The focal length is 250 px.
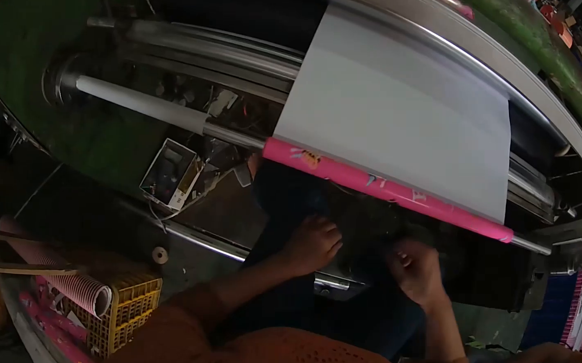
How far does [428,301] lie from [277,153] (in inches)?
12.04

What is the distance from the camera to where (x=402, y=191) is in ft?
1.046

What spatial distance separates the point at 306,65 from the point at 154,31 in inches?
12.38

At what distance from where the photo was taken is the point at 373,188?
0.319 metres

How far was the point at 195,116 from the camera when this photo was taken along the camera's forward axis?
12.41 inches

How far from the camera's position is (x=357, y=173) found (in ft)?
1.061

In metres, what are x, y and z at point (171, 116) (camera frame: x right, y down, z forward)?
(-0.169, -0.089, 0.317)

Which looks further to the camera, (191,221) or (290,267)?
(191,221)

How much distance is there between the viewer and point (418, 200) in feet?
1.046

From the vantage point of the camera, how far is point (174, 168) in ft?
2.682

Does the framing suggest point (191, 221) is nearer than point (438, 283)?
No

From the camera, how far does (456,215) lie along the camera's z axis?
337mm

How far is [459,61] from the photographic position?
1.248 feet

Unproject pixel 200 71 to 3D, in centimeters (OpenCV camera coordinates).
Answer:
(-15.1, -18.0, 36.7)

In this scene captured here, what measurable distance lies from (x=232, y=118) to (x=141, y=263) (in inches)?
29.16

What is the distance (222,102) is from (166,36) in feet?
2.113

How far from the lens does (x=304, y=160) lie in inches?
12.37

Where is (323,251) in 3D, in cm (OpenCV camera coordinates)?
(5.5, 11.8, 40.8)

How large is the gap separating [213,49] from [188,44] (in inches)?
2.13

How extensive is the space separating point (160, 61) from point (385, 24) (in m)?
0.419
